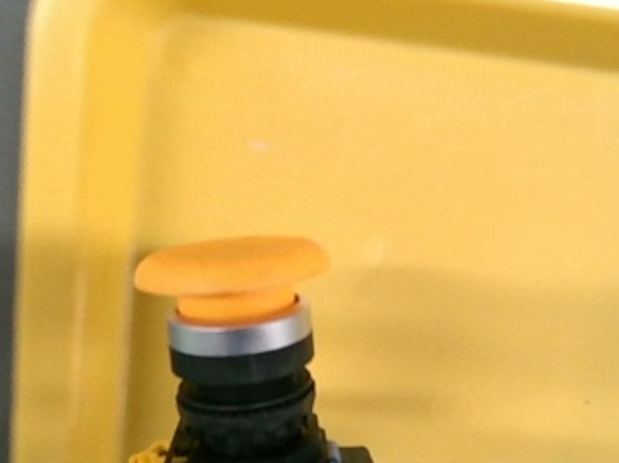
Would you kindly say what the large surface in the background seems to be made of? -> It seems to be made of smooth plastic.
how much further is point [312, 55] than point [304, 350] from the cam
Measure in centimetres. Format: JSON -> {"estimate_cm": 6.5}
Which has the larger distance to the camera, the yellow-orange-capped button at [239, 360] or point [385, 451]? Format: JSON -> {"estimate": "point [385, 451]"}
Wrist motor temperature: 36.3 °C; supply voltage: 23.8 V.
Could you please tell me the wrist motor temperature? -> 36.3 °C
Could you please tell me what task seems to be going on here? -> The robot seems to be handling or inspecting a push button over a yellow tray, perhaps to pick it up or put it down.
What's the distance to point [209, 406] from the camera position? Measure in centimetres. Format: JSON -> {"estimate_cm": 13.1}
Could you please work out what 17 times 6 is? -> 102
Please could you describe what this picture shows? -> It shows an orange mushroom-shaped push button with a silver ring and a black body, seen against a yellow tray with raised edges.
